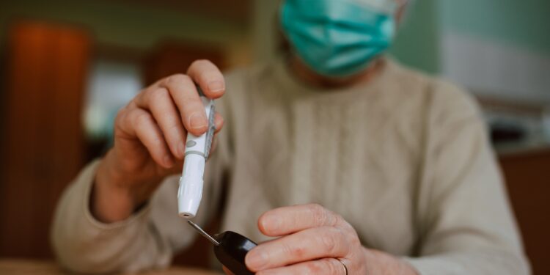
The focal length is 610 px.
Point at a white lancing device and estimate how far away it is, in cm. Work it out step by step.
Pixel: (195, 165)
Edge pixels: (185, 216), (210, 99)
Size in pixels = √((210 - 185)² + (216 - 99)²) = 120 px
Physical size ≈ 8.5 cm
Distance = focal length × physical size / size in pixels = 610 × 8.5 / 120 = 43.2 cm
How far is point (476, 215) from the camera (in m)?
0.63
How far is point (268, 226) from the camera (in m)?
0.40
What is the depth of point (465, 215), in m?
0.63
